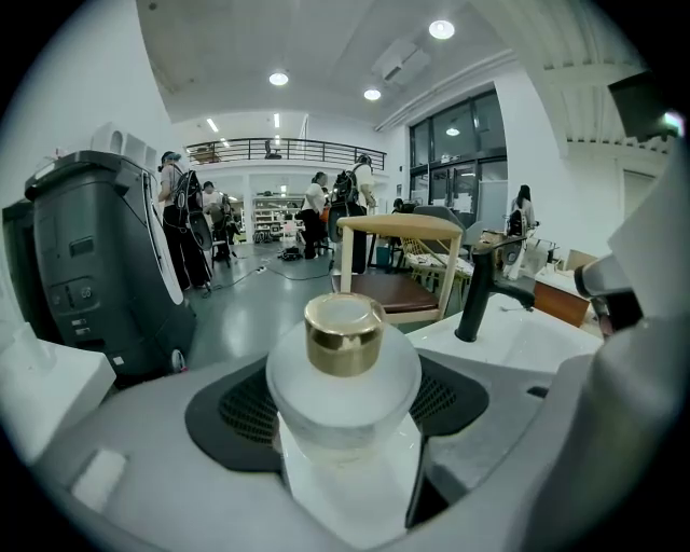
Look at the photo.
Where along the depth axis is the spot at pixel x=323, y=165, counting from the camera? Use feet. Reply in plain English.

Depth: 15.5 ft.

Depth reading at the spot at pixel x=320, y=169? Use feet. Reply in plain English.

About 15.6 ft from the camera.

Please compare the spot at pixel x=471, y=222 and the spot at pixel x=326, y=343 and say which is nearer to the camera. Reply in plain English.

The spot at pixel x=326, y=343 is nearer.

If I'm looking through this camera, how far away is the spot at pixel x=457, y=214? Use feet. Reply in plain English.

I'd say 12.6 ft.

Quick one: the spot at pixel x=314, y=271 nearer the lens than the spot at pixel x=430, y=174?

Yes.

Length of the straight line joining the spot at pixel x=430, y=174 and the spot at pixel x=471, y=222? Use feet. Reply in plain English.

Around 6.9 ft.

